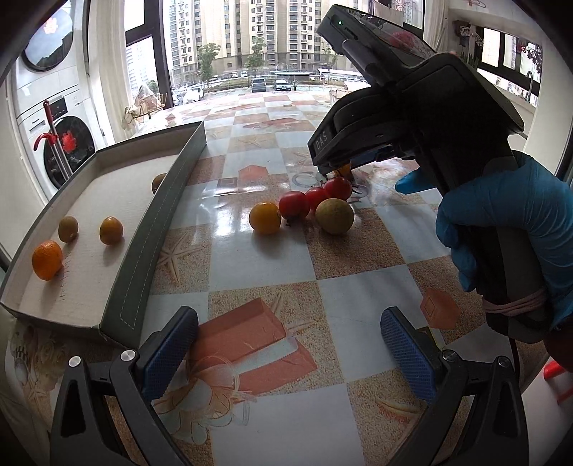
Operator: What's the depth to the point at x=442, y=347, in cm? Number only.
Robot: 9.4
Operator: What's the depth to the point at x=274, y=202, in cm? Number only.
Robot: 18.4
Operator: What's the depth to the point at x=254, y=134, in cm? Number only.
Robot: 29.4
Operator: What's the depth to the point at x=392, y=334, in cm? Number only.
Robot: 9.3
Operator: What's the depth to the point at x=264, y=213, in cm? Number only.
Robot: 14.6
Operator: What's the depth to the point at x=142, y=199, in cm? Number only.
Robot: 18.8
